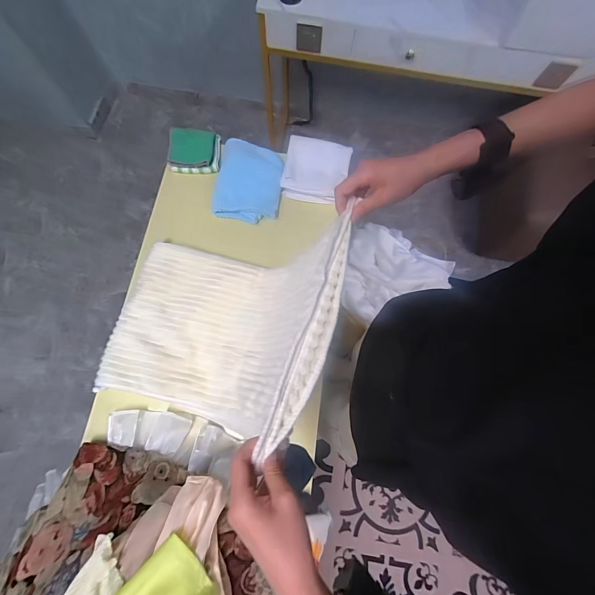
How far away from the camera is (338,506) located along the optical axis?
1297 millimetres

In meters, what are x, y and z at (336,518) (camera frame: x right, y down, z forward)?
(0.163, 0.907, 1.273)

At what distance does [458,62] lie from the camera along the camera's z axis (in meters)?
1.03

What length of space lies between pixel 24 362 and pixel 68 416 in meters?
0.34

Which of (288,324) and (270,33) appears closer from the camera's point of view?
(288,324)

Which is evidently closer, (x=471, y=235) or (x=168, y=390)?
(x=168, y=390)

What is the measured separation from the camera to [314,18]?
1.01m

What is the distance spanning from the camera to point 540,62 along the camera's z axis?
98.8 cm

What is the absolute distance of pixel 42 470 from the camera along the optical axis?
51.15 inches

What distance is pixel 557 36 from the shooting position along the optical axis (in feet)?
3.08

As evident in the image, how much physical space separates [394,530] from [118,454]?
118.6cm

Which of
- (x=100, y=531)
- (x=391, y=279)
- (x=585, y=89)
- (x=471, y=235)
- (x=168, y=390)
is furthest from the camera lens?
(x=471, y=235)

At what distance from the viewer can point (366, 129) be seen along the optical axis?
1889 millimetres

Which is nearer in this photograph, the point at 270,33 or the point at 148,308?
the point at 148,308

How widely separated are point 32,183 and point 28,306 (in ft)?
2.36

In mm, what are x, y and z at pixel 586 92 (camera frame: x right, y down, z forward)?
(334, -238, 347)

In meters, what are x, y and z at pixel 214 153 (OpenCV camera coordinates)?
(-0.230, -0.405, 0.845)

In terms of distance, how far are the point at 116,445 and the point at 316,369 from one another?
0.52m

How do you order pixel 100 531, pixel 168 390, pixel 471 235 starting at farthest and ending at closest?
pixel 471 235, pixel 168 390, pixel 100 531

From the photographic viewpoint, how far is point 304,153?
80.4cm

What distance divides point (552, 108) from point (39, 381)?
1.92 metres

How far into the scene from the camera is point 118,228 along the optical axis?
1686 millimetres

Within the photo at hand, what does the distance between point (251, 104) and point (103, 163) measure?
0.94 meters
